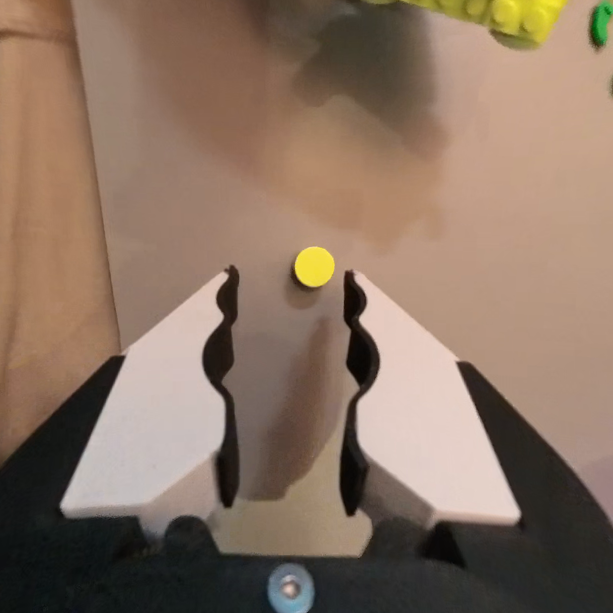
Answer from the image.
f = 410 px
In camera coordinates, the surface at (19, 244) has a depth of 180 millimetres.
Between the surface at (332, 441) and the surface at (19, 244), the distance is 169 millimetres.
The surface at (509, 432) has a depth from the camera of 77 millimetres.
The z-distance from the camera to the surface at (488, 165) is 179 millimetres.
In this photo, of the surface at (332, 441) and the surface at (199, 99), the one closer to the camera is the surface at (199, 99).
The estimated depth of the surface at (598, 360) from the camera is 200 millimetres.
